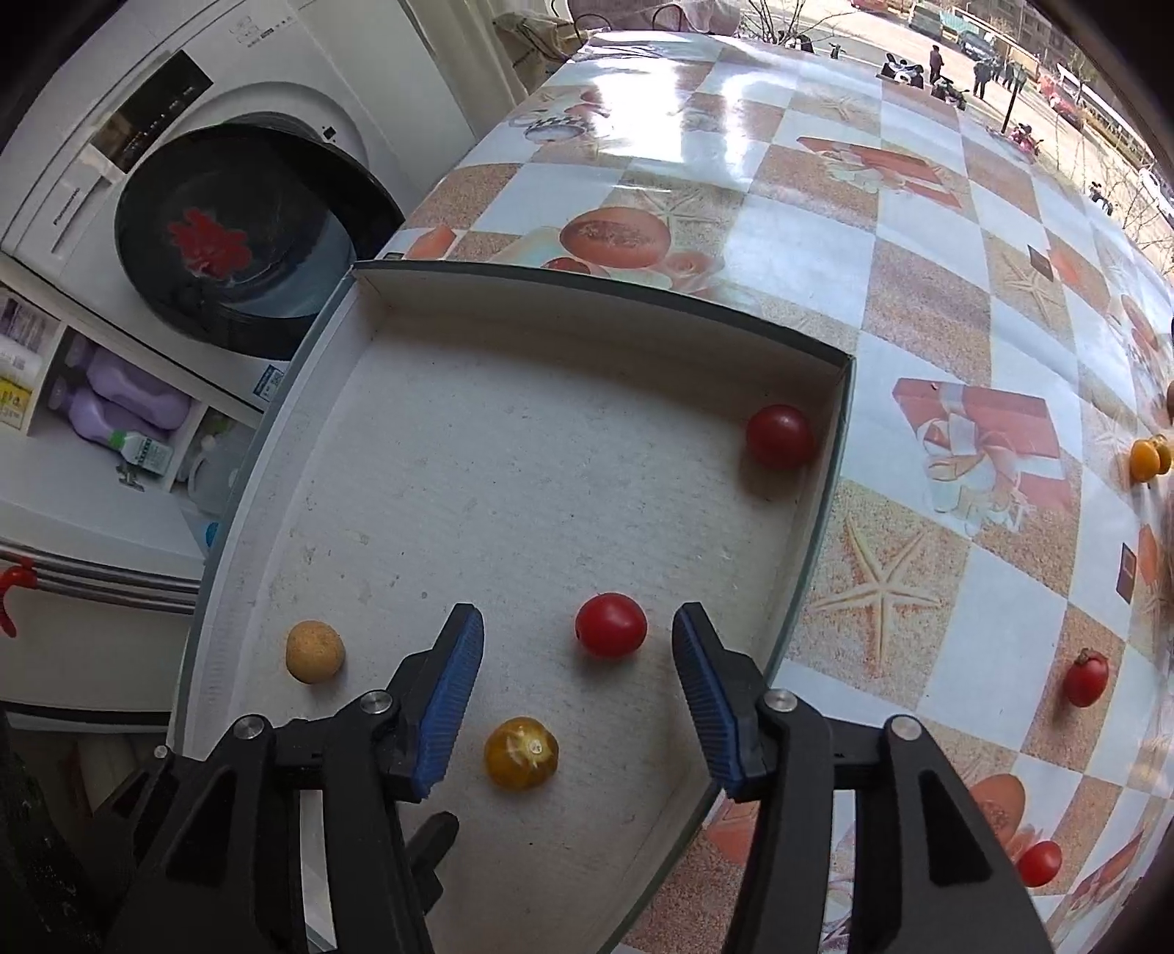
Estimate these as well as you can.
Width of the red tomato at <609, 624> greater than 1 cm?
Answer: yes
